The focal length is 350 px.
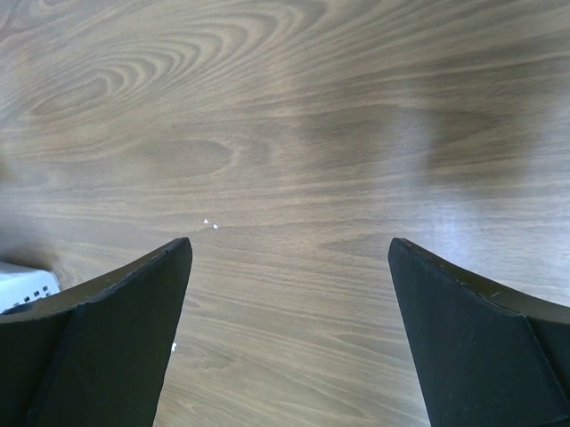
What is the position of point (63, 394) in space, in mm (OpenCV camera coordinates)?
(-45, 36, 68)

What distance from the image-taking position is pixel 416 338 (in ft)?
0.389

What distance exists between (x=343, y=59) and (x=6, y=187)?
0.544 m

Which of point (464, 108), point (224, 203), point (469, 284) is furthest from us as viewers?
point (224, 203)

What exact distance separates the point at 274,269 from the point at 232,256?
0.041 meters

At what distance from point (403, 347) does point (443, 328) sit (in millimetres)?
136

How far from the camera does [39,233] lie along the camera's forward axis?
0.492 meters

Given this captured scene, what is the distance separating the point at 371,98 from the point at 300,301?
0.149m

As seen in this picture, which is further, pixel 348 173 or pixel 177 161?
pixel 177 161

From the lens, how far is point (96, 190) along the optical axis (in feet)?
1.181

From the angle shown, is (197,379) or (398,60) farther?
(197,379)

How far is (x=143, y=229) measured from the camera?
33.6 cm

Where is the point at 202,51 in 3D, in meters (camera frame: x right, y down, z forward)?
(-0.056, -0.107, 0.224)

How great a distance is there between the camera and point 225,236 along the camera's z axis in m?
0.274

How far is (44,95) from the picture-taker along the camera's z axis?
35.1cm

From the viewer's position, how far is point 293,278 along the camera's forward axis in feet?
0.821

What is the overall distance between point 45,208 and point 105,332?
460 millimetres

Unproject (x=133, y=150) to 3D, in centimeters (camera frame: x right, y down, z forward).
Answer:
(-13.6, -5.7, 30.2)

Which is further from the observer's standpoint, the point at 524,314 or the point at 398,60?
the point at 398,60

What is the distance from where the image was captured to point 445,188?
17.2cm

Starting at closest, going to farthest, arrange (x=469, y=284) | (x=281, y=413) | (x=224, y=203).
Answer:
1. (x=469, y=284)
2. (x=224, y=203)
3. (x=281, y=413)

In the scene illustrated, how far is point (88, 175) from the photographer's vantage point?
1.177ft
